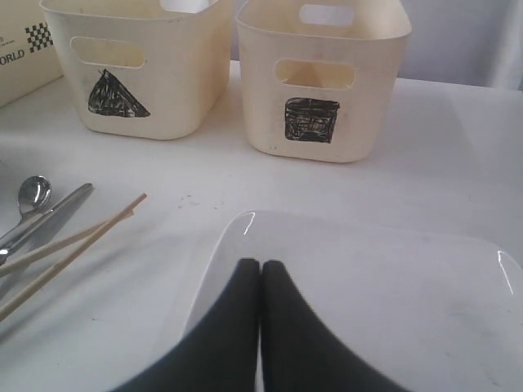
The picture puts the white plate at pixel x=368, y=286 at a depth of 32.9 centimeters.
The lateral correction needed for the white plate at pixel x=368, y=286 is to the right.
The gripper's vertical error to the white plate at pixel x=368, y=286, expressed in its own frame, is 12.5 centimeters down.
